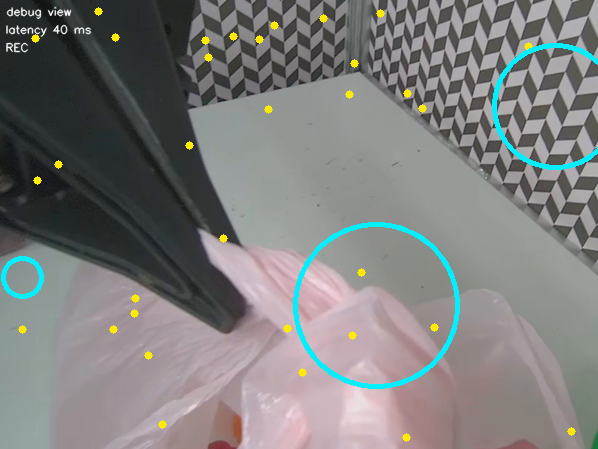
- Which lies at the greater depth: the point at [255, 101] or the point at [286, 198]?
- The point at [255, 101].
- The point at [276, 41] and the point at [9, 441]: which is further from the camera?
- The point at [276, 41].
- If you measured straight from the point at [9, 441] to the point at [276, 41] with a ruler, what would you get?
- 61.7 cm.
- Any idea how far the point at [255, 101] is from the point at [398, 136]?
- 24.1 cm.
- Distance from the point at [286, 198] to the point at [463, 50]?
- 32.6 cm.
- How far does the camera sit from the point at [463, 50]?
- 58.8 cm.
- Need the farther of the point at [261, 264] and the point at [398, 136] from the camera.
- The point at [398, 136].
